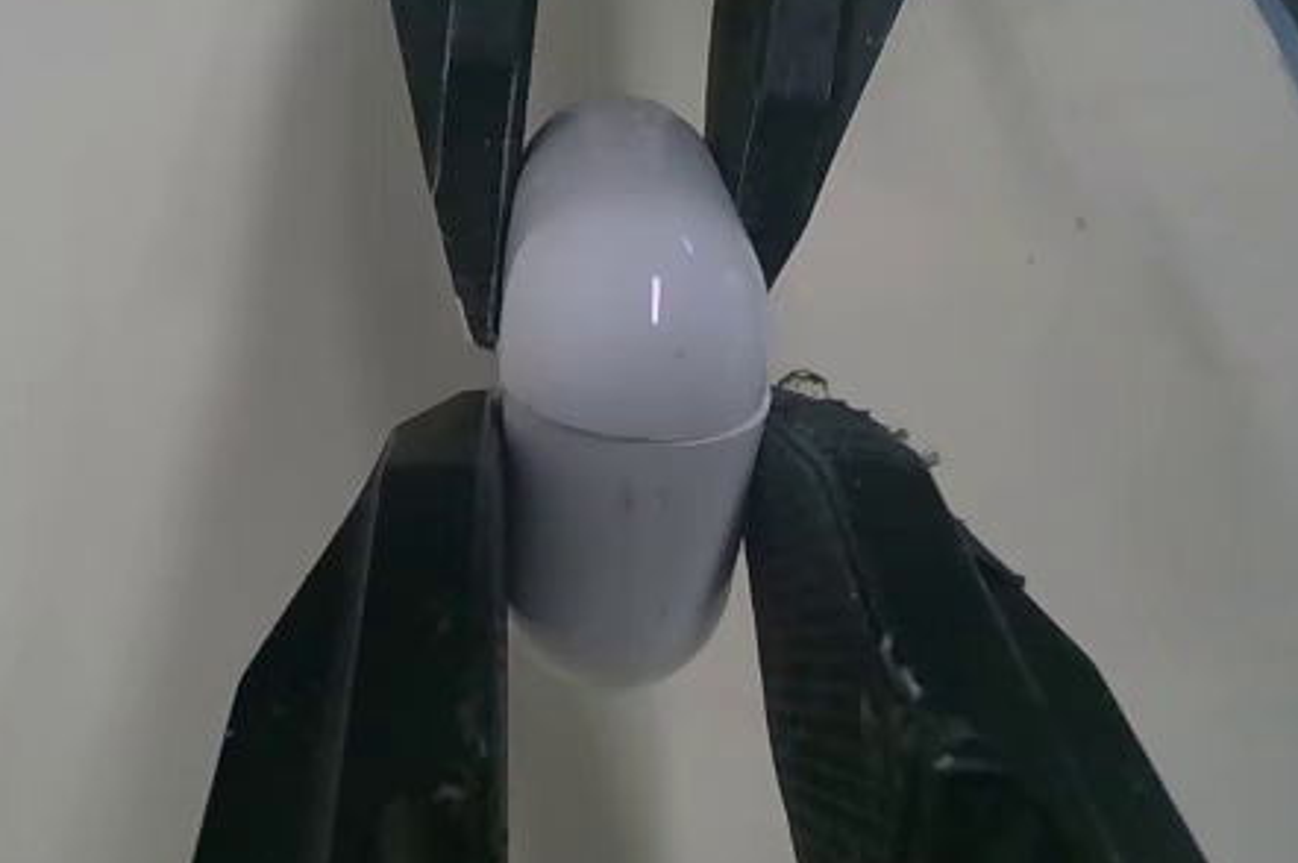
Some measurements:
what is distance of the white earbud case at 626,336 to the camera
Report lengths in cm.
It's roughly 7.7 cm from the lens.
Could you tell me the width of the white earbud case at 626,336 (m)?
Something like 0.019 m.
